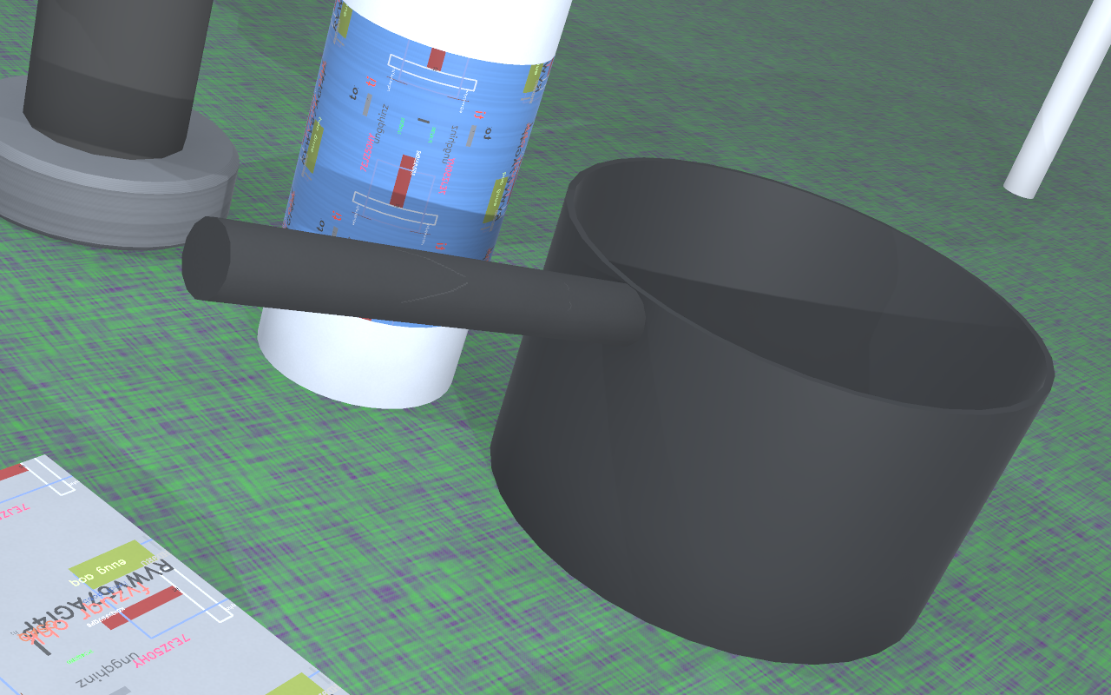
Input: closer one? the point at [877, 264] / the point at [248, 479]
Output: the point at [248, 479]
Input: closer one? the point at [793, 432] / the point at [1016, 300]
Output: the point at [793, 432]
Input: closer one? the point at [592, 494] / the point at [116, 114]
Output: the point at [592, 494]
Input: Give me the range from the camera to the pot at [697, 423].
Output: ~46.8 cm
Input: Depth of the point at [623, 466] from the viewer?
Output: ~48.9 cm
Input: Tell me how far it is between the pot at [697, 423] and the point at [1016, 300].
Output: ~55.9 cm
